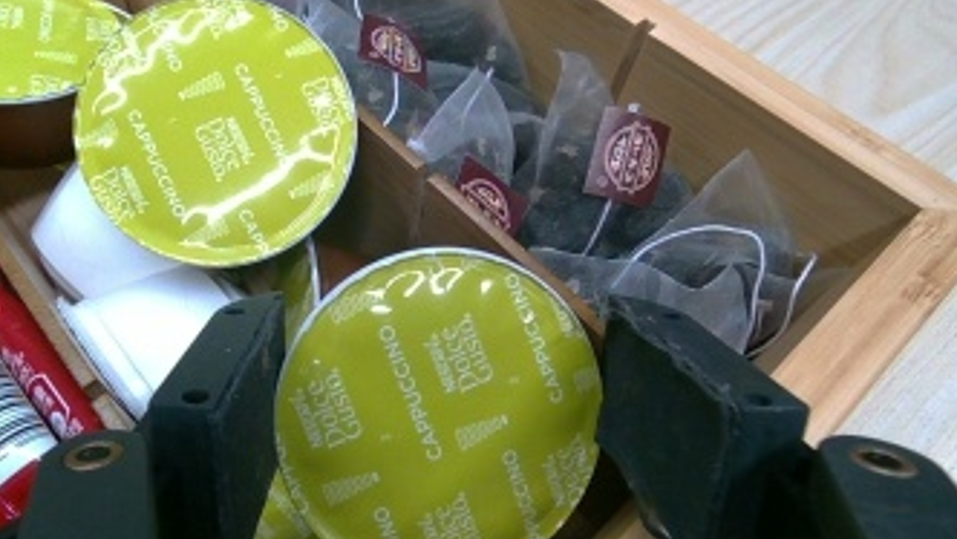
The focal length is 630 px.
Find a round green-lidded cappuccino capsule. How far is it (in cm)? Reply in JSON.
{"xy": [436, 416], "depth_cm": 8.8}
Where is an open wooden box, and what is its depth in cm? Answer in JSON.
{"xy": [920, 226], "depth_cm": 11.7}
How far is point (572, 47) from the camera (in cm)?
15.9
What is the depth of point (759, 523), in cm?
7.0
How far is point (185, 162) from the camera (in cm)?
11.9
